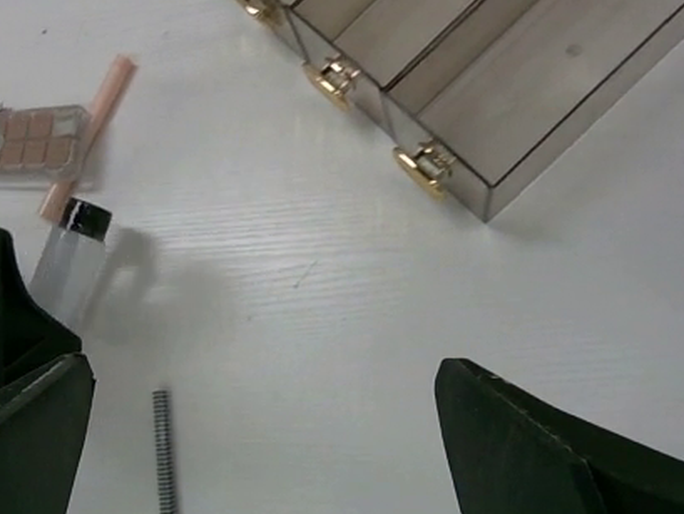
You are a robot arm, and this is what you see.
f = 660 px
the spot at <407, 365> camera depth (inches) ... 15.0
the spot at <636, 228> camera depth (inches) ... 14.9
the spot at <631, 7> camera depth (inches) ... 16.1
